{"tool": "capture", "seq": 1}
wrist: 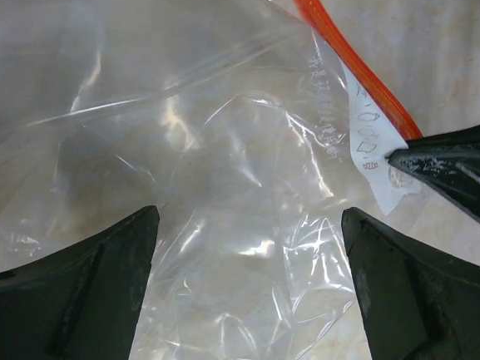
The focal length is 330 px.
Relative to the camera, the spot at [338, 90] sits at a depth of 21.9cm.
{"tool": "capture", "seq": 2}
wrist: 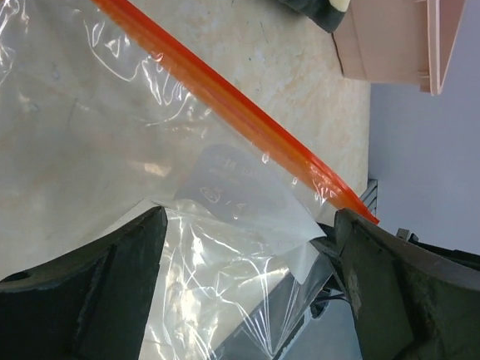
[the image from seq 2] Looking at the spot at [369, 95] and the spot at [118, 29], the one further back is the spot at [369, 95].
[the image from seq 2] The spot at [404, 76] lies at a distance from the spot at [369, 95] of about 19.8cm.
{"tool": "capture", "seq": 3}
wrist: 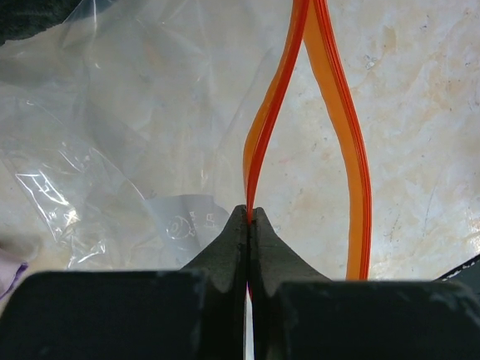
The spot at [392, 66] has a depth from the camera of 28.0cm.
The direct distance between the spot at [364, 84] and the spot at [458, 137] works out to 12.2cm.
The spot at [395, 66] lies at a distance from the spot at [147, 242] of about 27.0cm.
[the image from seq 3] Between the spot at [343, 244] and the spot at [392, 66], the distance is 17.7cm.
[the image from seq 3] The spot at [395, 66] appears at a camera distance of 28.1cm.
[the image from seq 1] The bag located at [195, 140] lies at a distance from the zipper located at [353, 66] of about 12.7cm.
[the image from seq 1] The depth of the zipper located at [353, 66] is 22.1cm.
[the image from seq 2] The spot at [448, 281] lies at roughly 6.6cm from the camera.
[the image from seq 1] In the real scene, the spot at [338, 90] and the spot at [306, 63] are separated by 3.2cm, point to point.
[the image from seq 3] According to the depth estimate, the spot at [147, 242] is 29.1cm from the camera.
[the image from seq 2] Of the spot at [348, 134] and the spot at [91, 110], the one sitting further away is the spot at [348, 134].
